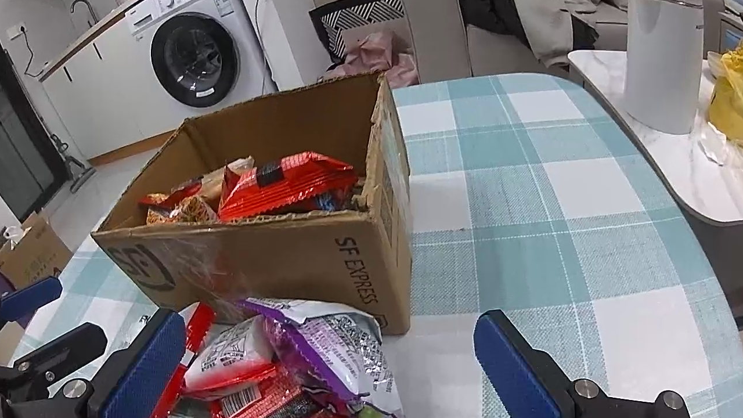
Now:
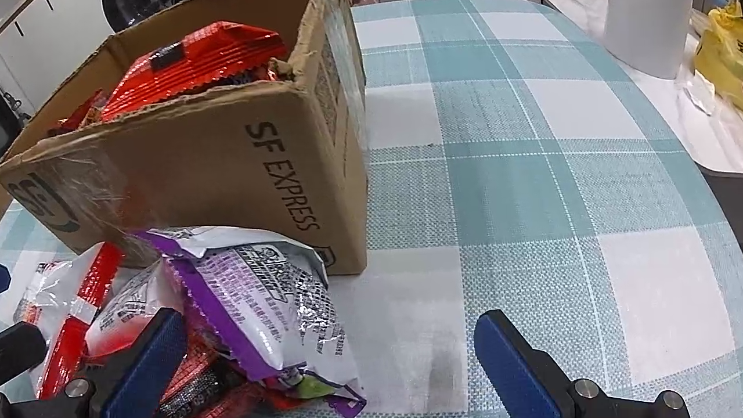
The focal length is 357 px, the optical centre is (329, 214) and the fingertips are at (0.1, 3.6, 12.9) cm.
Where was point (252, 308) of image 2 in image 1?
[338, 357]
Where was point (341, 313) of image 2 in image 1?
[390, 362]
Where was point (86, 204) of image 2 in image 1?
[188, 273]
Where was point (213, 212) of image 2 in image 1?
[300, 288]
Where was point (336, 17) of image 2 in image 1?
[389, 133]
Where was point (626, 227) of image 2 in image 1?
[618, 291]
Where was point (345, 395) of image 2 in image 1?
out of view
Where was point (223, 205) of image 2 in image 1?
[307, 283]
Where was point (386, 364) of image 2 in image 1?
[422, 399]
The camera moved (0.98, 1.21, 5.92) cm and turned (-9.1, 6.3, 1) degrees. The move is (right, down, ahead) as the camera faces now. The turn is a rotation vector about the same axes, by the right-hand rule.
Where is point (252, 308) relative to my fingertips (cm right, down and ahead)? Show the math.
Same point in image 1: (338, 357)
Lens distortion: small
With the camera's turn undone = (338, 357) rotated by (9.1, -6.3, -1) degrees = (301, 295)
Disparity in x = 301 - 252 = 49 px
Pixels from centre = 301 - 329 = -28 px
Depth = (focal length × move right - pixels from centre × move ahead) / disparity = (357 × 0.98 - (-28) × 5.92) / 49 = (349.86 - (-165.76)) / 49 = 515.62 / 49 = 10.5 cm
Right of the camera ≈ -2.4 cm
Down from the camera ≈ 2.9 cm
From the fingertips = (right, down, depth) - fingertips = (-2.4, 2.9, 10.5) - (0.1, 3.6, 12.9) = (-2.5, -0.7, -2.4) cm
Between the fingers? maybe
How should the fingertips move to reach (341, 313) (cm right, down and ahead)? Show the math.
Same point in image 1: (390, 362)
Lens distortion: too large to triangulate
Estimated depth ≈ 16.8 cm
Right of the camera = (x - centre x) × depth / focal length = (341 - 329) × 16.8 / 357 = 0.6 cm
Down from the camera = (y - centre y) × depth / focal length = (313 - 214) × 16.8 / 357 = 4.7 cm
From the fingertips = (right, down, depth) - fingertips = (0.6, 4.7, 16.8) - (0.1, 3.6, 12.9) = (0.5, 1.1, 3.9) cm
Between the fingers? no
